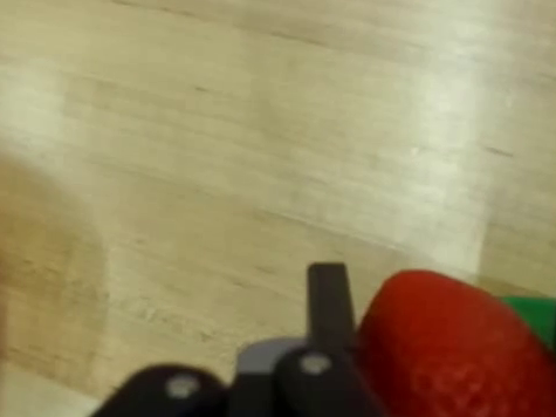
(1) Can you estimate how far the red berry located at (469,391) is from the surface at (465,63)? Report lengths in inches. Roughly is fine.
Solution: The 3D distance between the surface at (465,63) and the red berry located at (469,391) comes to 5 inches.
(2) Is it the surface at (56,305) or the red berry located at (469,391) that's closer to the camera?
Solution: Looking at the surface at (56,305) and the red berry located at (469,391), what sits nearer the lens is the red berry located at (469,391).
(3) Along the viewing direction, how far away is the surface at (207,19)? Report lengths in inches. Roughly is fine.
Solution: From the lens, the surface at (207,19) is about 11 inches away.
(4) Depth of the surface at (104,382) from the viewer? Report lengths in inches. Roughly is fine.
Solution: Looking through the camera, the surface at (104,382) is about 11 inches away.
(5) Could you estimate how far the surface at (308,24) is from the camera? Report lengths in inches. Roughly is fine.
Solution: The distance between the camera and the surface at (308,24) comes out to 10 inches.
